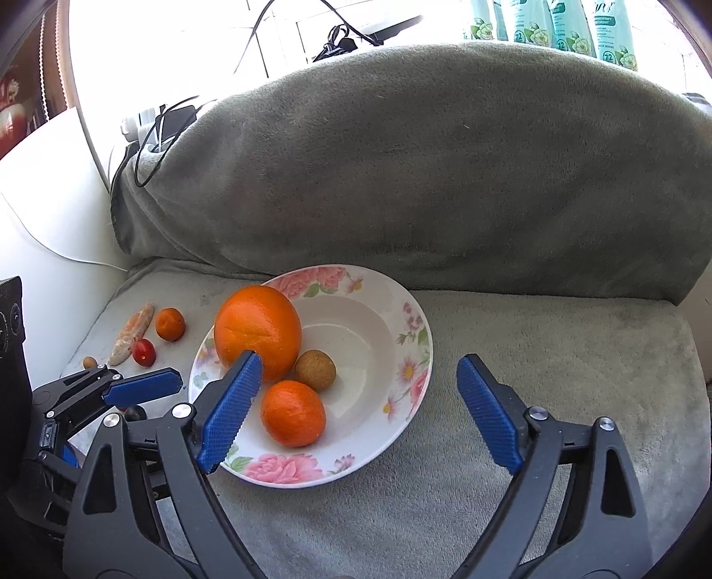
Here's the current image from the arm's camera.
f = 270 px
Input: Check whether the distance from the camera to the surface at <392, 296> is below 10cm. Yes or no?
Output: No
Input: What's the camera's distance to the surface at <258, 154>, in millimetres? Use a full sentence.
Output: From the lens, the surface at <258, 154> is about 179mm away.
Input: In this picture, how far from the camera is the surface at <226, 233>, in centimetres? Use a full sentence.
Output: The depth of the surface at <226, 233> is 26.9cm.
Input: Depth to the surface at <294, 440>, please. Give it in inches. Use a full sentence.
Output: The depth of the surface at <294, 440> is 5.3in.
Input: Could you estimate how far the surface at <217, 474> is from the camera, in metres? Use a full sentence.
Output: The distance between the lens and the surface at <217, 474> is 0.138m.
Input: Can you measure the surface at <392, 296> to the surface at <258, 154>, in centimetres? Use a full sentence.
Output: The real-world distance between the surface at <392, 296> and the surface at <258, 154> is approximately 14.6cm.
